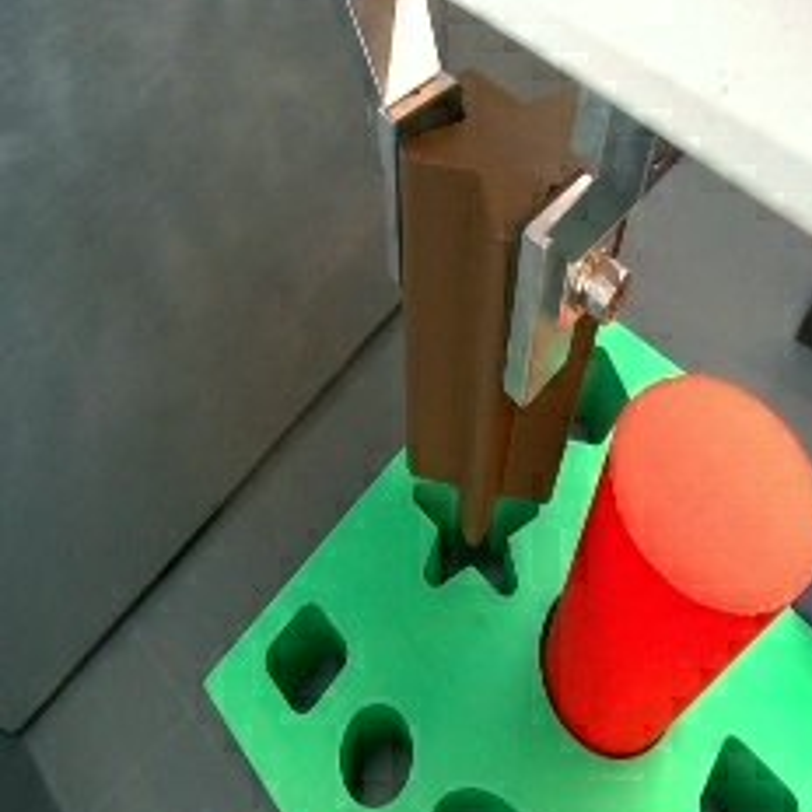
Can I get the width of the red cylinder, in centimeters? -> It's about 4.8 centimeters across.
